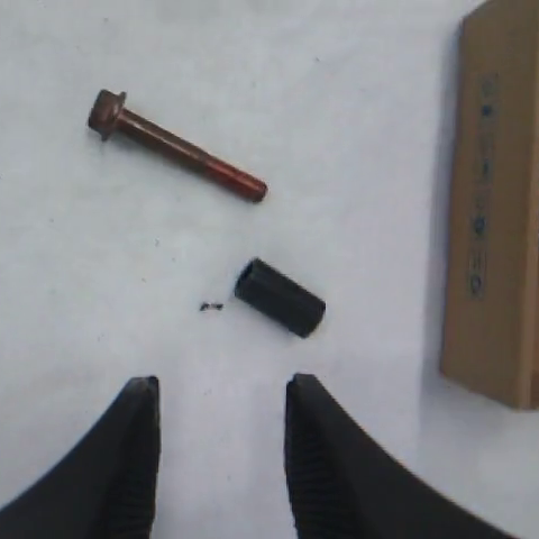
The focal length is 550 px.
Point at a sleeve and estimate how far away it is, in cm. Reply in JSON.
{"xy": [279, 298], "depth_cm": 21.7}
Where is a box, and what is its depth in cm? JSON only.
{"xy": [492, 224], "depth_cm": 20.7}
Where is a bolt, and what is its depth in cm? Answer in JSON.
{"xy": [176, 147], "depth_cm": 21.2}
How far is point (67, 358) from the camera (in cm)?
21.6
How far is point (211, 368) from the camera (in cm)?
22.5
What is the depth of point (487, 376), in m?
0.21
